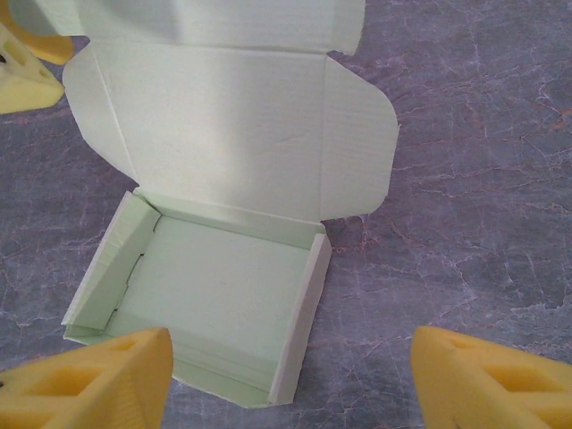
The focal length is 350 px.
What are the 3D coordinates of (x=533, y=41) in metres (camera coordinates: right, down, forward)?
(0.210, -0.147, 0.298)

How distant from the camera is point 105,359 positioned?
0.238 feet

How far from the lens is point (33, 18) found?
0.626ft

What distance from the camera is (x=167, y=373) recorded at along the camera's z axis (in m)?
0.09

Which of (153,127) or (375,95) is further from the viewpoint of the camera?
(153,127)

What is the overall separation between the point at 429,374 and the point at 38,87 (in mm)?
201

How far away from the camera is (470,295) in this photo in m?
0.22

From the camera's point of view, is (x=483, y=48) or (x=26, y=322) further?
(x=483, y=48)

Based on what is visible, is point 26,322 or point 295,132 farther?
point 26,322

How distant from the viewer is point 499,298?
0.723 ft

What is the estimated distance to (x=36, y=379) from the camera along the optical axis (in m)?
0.07

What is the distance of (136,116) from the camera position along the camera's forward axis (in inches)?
8.53

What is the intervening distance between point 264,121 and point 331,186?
52mm

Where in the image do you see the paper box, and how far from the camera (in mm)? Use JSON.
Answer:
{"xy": [224, 296], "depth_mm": 252}

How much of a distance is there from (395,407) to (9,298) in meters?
0.31

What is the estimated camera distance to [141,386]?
3.04 inches

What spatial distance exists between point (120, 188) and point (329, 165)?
0.21 metres

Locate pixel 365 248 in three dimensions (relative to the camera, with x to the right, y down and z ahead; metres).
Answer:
(0.054, 0.026, 0.250)
